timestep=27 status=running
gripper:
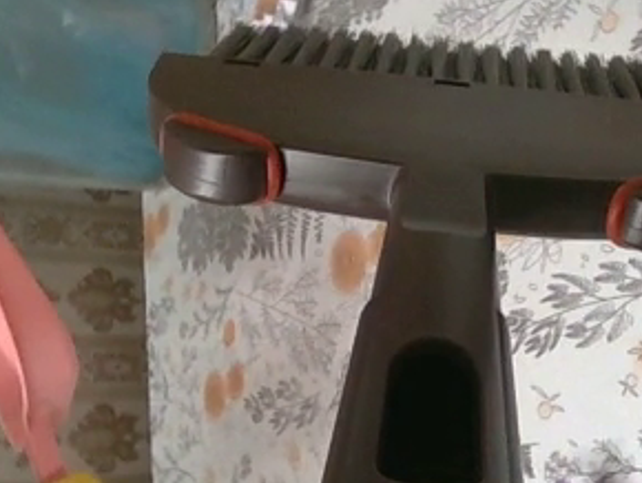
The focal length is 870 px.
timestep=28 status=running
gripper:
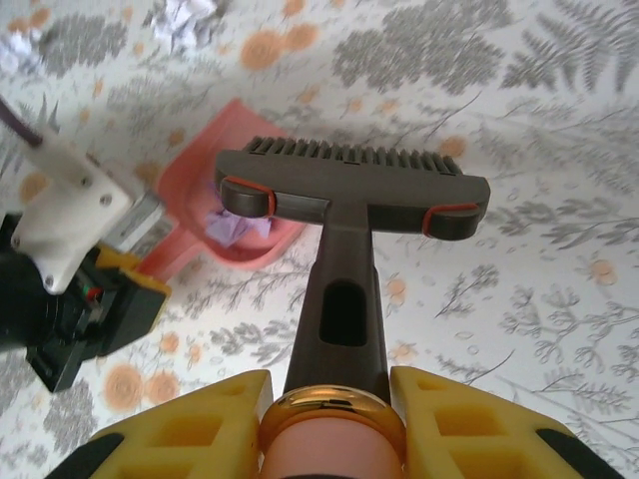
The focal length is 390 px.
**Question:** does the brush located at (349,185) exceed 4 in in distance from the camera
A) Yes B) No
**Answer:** A

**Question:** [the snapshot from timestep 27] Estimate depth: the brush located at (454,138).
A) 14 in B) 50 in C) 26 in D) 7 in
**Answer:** D

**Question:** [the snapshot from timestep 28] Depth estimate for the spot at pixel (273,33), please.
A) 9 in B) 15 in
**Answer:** B

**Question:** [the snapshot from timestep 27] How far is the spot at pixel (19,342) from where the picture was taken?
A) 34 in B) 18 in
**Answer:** B

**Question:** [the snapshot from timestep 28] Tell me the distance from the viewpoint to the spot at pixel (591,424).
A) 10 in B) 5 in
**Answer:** A

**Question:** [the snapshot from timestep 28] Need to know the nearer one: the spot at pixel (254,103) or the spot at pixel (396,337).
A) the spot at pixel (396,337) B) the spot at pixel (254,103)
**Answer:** A

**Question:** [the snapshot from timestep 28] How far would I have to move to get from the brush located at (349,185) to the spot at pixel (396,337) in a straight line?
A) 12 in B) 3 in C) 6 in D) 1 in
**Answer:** C

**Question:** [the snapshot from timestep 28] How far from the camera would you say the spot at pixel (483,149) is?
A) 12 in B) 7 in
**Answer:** A

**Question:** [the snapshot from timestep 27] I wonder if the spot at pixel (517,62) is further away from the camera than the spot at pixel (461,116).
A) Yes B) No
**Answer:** A

